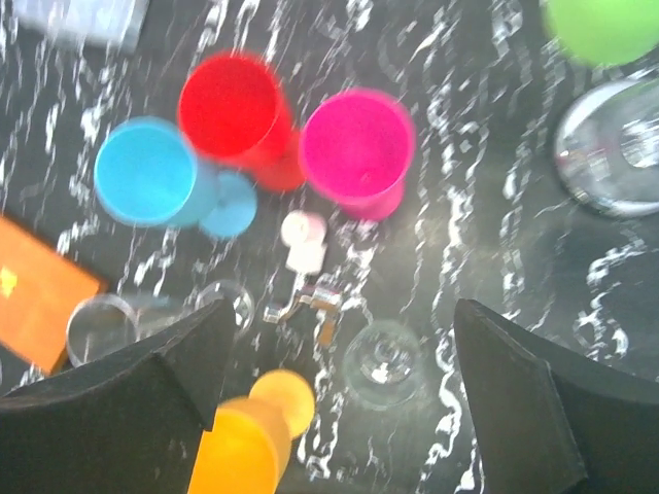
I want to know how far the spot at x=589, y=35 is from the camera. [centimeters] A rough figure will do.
27 cm
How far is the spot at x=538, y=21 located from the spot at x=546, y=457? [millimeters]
524 mm
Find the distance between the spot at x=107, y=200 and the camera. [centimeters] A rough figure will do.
36 cm
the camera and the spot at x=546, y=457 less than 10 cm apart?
yes
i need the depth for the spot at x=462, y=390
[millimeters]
463 mm
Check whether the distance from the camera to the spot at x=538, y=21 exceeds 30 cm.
yes
